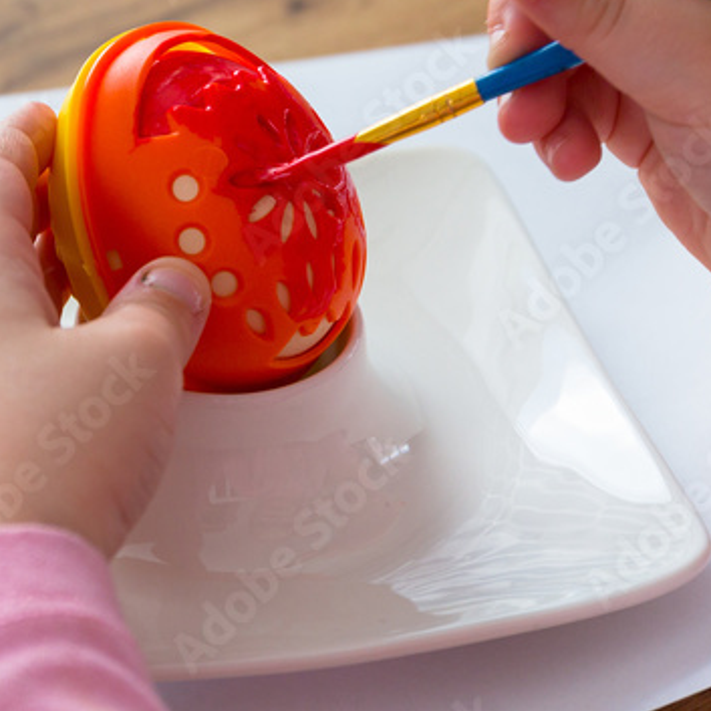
please estimate depth for the red painted egg at pixel x=206, y=198
Use centimeters.
44.5
How wide is the red painted egg at pixel x=206, y=198, for grasping purposes (centimeters)?
4.9
What's the range from the camera to the white square plate at pixel x=347, y=448 (centimeters)?
45.5
